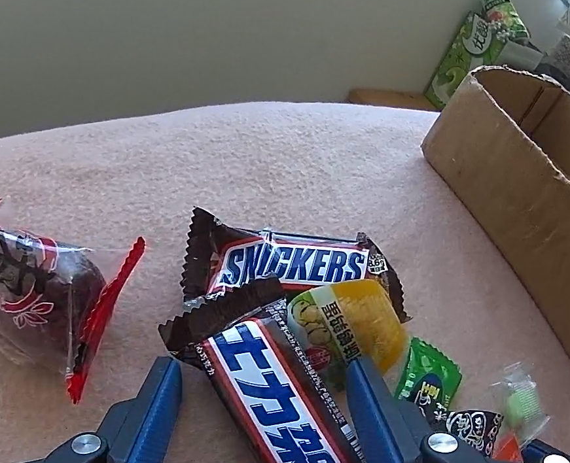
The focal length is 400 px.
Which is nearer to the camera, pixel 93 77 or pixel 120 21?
pixel 120 21

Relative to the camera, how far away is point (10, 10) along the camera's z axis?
1.218 feet

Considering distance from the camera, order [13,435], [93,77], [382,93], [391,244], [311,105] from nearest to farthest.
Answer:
[13,435]
[391,244]
[311,105]
[93,77]
[382,93]

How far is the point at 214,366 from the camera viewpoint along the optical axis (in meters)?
0.106

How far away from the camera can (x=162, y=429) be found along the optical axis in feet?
0.300

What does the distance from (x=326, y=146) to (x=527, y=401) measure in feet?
0.501

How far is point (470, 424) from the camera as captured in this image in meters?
0.117

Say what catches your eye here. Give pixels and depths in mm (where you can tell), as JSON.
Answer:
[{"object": "clear red-edged packet", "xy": [31, 290]}, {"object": "green pack", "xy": [476, 51], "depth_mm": 716}, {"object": "yellow jelly cup", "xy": [355, 325], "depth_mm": 123}]

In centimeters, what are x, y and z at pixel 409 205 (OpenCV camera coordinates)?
(6.2, -1.3, 19.5)

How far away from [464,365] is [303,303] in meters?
0.078

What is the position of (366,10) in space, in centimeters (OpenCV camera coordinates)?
(14.6, -39.4, 62.9)

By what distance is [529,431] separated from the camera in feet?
0.394

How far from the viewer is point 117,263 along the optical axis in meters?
0.134

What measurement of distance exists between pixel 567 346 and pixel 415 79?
78.2cm

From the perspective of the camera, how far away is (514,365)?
15.3 centimetres

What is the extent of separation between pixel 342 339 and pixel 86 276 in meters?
0.079

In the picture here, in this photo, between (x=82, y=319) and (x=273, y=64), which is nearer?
(x=82, y=319)

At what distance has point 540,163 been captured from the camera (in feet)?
0.501
